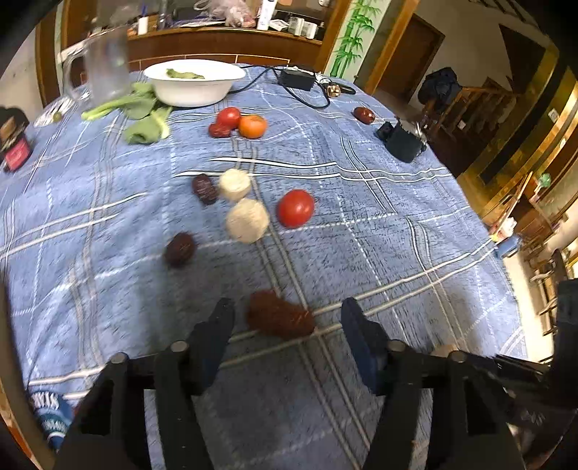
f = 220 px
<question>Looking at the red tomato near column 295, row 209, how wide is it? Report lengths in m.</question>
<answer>0.035 meters.</answer>
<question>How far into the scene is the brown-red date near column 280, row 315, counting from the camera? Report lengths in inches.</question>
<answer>5.3 inches.</answer>
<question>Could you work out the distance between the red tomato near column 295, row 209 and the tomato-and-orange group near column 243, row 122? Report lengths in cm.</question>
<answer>13.9 centimeters.</answer>
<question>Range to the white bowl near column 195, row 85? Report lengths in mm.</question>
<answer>209 millimeters.</answer>
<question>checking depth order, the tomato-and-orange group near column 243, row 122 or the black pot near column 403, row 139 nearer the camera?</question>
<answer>The tomato-and-orange group.</answer>
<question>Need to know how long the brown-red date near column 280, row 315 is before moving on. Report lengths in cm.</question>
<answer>4.7 centimeters.</answer>
